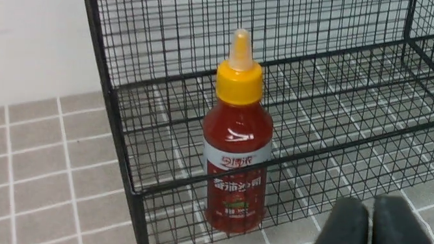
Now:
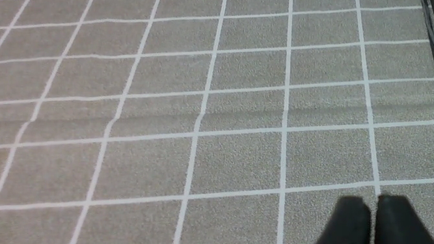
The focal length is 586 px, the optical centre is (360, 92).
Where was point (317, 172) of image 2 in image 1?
out of view
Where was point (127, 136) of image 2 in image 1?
out of view
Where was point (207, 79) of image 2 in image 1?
out of view
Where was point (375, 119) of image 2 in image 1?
out of view
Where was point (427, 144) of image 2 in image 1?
out of view
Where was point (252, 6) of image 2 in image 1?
out of view
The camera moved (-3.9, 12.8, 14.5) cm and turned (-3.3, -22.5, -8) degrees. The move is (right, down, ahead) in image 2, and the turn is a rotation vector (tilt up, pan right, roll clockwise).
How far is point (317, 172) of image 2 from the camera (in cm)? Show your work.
Match in image 1: out of view, so can't triangulate
Depth ≈ 30.4 cm
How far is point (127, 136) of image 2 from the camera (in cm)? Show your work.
Match in image 1: out of view, so can't triangulate
Depth ≈ 32.4 cm
